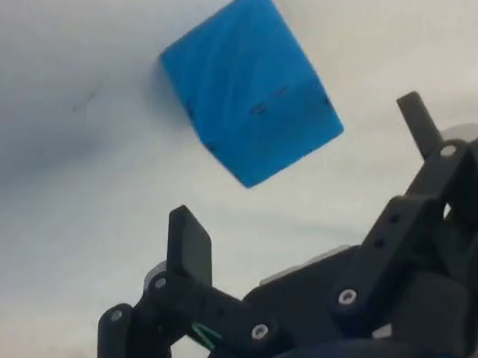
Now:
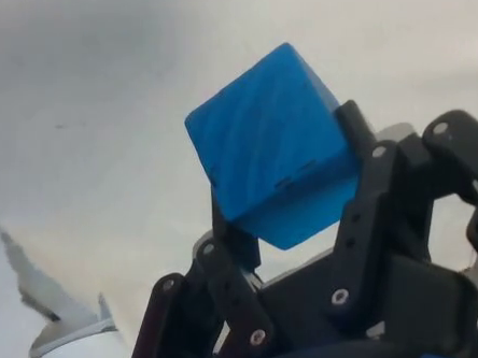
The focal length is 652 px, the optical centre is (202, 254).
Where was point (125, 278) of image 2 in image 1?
[31, 351]
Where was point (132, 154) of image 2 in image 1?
[36, 210]
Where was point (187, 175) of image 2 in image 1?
[111, 231]
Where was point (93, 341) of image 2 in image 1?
out of view
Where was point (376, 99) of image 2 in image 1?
[348, 133]
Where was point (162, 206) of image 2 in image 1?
[77, 268]
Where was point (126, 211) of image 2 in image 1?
[30, 276]
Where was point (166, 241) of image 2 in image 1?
[83, 304]
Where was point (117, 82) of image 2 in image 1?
[11, 121]
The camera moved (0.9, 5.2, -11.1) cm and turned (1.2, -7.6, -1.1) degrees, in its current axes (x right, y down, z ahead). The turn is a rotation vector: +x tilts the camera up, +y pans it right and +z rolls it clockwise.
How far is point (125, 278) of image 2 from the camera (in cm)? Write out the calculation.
In image 1: (31, 351)
Lens distortion: small
Corrected for the turn = (31, 351) rotated by (-1.2, 7.6, 1.1) degrees = (119, 360)
Shift in y = 360 - 278 = 82 px
Pixels from centre = 360 - 254 = 106 px
Depth = (focal length × move down - pixels from centre × move ahead) / shift = (652 × 5.2 - 106 × (-11.1)) / 82 = (3390.4 - (-1176.6)) / 82 = 4567 / 82 = 55.7 cm
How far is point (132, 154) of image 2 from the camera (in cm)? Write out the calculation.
In image 1: (36, 210)
Lens distortion: small
Corrected for the turn = (36, 210) rotated by (-1.2, 7.6, 1.1) degrees = (126, 222)
Shift in y = 222 - 154 = 68 px
Pixels from centre = 222 - 254 = -32 px
Depth = (focal length × move down - pixels from centre × move ahead) / shift = (652 × 5.2 - (-32) × (-11.1)) / 68 = (3390.4 - 355.2) / 68 = 3035.2 / 68 = 44.6 cm
